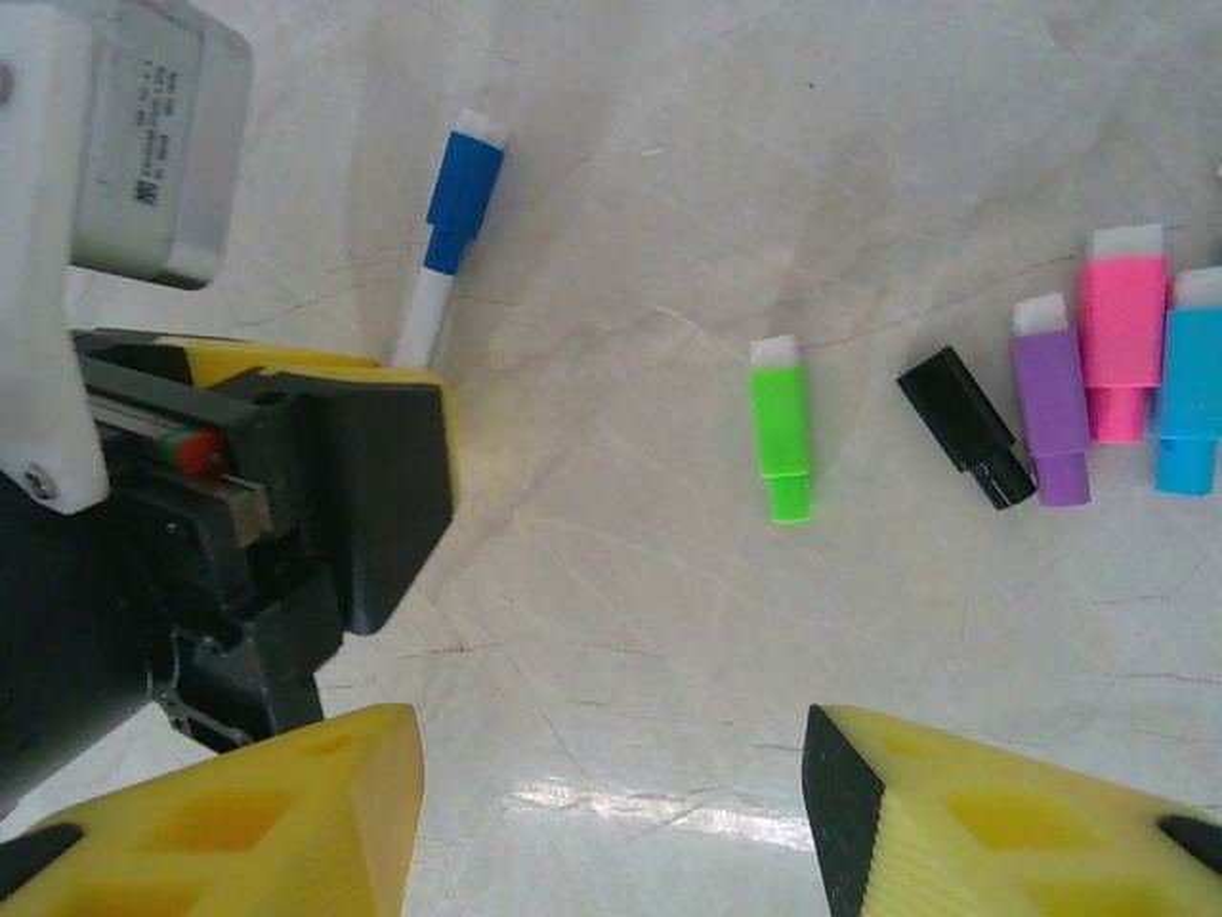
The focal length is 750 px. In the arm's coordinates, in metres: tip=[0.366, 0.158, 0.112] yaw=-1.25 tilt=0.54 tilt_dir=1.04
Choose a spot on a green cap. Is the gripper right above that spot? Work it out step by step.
Green cap: at (781, 446)
Spot straight below the gripper: (760, 580)
Gap right in the picture: about 0.008 m
Gap up in the picture: about 0.033 m
Picture right, in the arm's axes = (cos(yaw), sin(yaw)) = (cos(-1.25), sin(-1.25)) = (0.315, -0.949)
Picture up, in the arm's axes = (-sin(yaw), cos(yaw)) = (0.949, 0.315)
Move = gap right * picture right + gap up * picture up = 0.008 * (0.315, -0.949) + 0.033 * (0.949, 0.315) = (0.034, 0.003) m
New position = tip + move = (0.366, 0.158) + (0.034, 0.003) = (0.400, 0.161) m
Length of the move = sqrt(0.034^2 + 0.003^2) = 0.034 m
Lined up (within 0.02 m)? 0.034 >= 0.02, so no
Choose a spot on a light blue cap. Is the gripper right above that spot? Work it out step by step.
Light blue cap: at (1188, 379)
Spot straight below the gripper: (760, 580)
Gap right in the picture: about 0.082 m
Gap up in the picture: about 0.047 m
Picture right, in the arm's axes = (cos(yaw), sin(yaw)) = (cos(-1.25), sin(-1.25)) = (0.315, -0.949)
Picture up, in the arm's axes = (-sin(yaw), cos(yaw)) = (0.949, 0.315)
Move = gap right * picture right + gap up * picture up = 0.082 * (0.315, -0.949) + 0.047 * (0.949, 0.315) = (0.070, -0.063) m
New position = tip + move = (0.366, 0.158) + (0.070, -0.063) = (0.436, 0.095) m
Length of the move = sqrt(0.070^2 + (-0.063)^2) = 0.094 m
Lined up (within 0.02 m)? 0.094 >= 0.02, so no
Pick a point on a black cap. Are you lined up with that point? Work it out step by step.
Black cap: at (969, 426)
Spot straight below the gripper: (760, 580)
Gap right in the picture: about 0.045 m
Gap up in the picture: about 0.038 m
Picture right, in the arm's axes = (cos(yaw), sin(yaw)) = (cos(-1.25), sin(-1.25)) = (0.315, -0.949)
Picture up, in the arm's axes = (-sin(yaw), cos(yaw)) = (0.949, 0.315)
Move = gap right * picture right + gap up * picture up = 0.045 * (0.315, -0.949) + 0.038 * (0.949, 0.315) = (0.050, -0.031) m
New position = tip + move = (0.366, 0.158) + (0.050, -0.031) = (0.416, 0.127) m
Length of the move = sqrt(0.050^2 + (-0.031)^2) = 0.059 m
Lined up (within 0.02 m)? 0.059 >= 0.02, so no
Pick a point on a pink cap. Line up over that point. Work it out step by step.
Pink cap: at (1125, 304)
Spot straight below the gripper: (760, 580)
Gap right in the picture: about 0.072 m
Gap up in the picture: about 0.060 m
Picture right, in the arm's axes = (cos(yaw), sin(yaw)) = (cos(-1.25), sin(-1.25)) = (0.315, -0.949)
Picture up, in the arm's axes = (-sin(yaw), cos(yaw)) = (0.949, 0.315)
Move = gap right * picture right + gap up * picture up = 0.072 * (0.315, -0.949) + 0.060 * (0.949, 0.315) = (0.080, -0.049) m
New position = tip + move = (0.366, 0.158) + (0.080, -0.049) = (0.446, 0.109) m
Length of the move = sqrt(0.080^2 + (-0.049)^2) = 0.094 m
Already lined up (within 0.02 m)? 0.094 >= 0.02, so no
